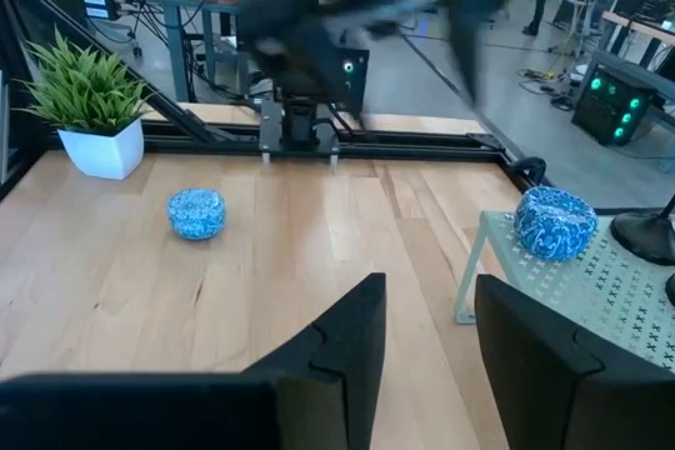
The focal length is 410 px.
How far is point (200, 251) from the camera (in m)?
0.46
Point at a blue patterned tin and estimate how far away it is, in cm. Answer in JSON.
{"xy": [558, 223], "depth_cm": 30.7}
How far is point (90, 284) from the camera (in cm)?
40.1
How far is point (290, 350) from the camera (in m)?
0.07
